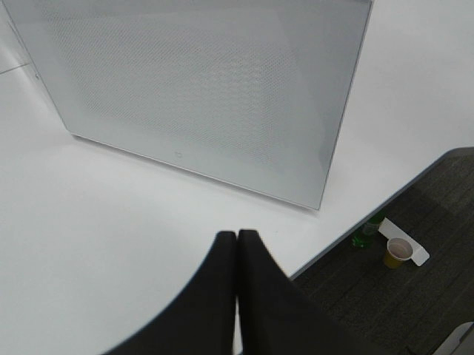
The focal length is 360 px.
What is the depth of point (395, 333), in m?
1.03
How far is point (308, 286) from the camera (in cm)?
112.6
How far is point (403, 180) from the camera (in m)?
0.45
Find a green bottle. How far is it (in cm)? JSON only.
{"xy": [363, 237], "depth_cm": 118.8}
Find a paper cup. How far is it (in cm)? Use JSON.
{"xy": [398, 251], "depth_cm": 115.7}
